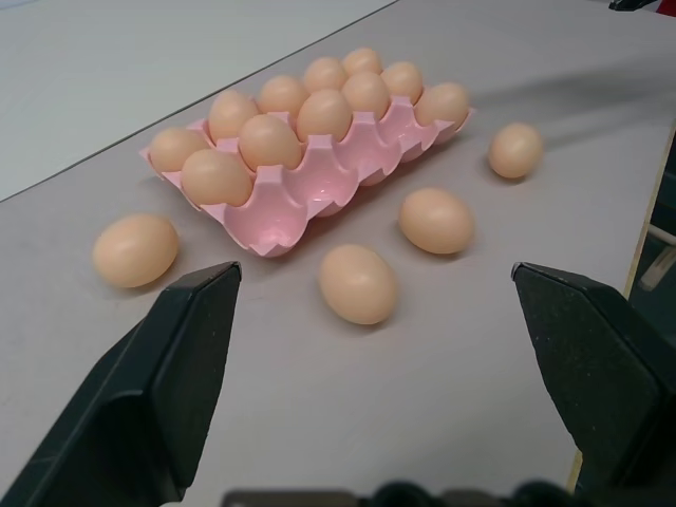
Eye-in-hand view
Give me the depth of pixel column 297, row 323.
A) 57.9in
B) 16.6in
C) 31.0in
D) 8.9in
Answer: D
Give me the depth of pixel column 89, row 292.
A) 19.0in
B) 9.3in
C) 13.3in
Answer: B
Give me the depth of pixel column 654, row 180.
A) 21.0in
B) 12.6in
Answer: B
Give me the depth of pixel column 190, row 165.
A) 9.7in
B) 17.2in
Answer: A
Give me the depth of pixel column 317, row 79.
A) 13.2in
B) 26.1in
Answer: A
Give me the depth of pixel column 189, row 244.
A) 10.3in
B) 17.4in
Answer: A
